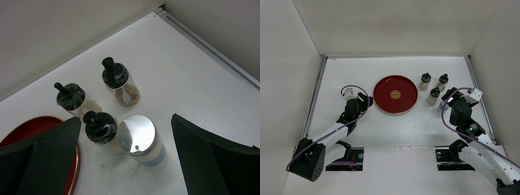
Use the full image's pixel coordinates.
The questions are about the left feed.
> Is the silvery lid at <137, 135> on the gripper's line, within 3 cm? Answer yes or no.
No.
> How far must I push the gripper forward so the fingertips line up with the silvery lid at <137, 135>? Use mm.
It's 22 mm.
